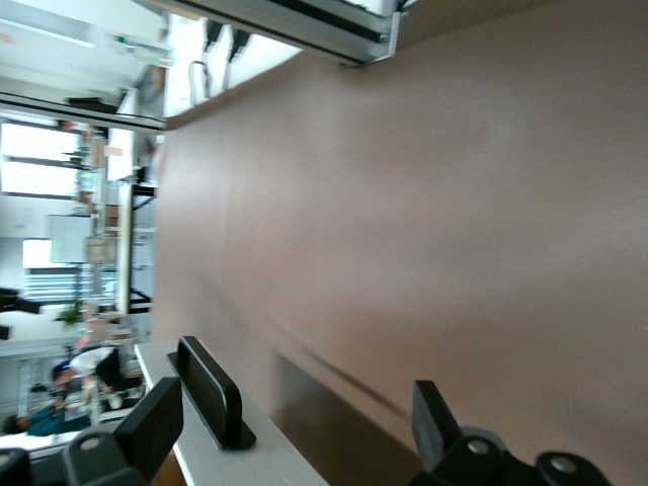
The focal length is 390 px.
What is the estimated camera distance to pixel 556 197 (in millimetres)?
243

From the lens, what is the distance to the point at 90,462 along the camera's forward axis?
0.322 ft

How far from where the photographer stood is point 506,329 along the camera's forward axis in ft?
0.88

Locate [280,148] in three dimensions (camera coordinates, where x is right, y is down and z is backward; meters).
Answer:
(-0.066, -0.139, -0.565)

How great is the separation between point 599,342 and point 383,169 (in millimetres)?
227

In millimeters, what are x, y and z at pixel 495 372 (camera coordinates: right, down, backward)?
(120, 90, -275)

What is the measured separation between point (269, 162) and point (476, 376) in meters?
0.43

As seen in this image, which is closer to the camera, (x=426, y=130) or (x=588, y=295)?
(x=588, y=295)

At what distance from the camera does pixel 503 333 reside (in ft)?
0.89

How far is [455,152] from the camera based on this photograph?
30.8 centimetres

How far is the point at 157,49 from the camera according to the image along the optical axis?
133.5cm

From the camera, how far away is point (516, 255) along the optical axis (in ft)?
0.87

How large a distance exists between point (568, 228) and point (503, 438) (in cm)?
15.0

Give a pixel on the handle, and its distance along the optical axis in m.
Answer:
(208,390), 0.351 m

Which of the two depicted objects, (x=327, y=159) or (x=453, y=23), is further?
(x=327, y=159)

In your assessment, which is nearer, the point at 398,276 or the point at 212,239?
the point at 398,276

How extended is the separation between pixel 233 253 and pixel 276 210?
192mm

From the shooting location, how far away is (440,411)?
0.12 metres
